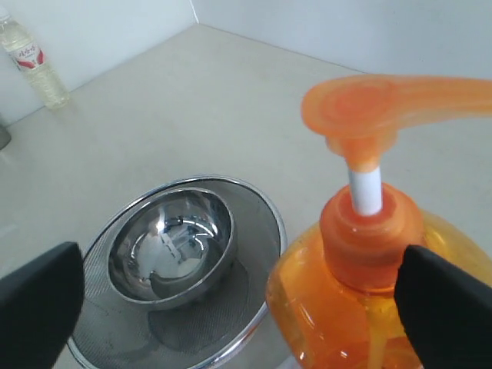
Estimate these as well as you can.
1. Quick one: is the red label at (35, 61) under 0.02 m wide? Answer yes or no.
No
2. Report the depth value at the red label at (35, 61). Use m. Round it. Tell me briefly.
Somewhere near 0.81 m.
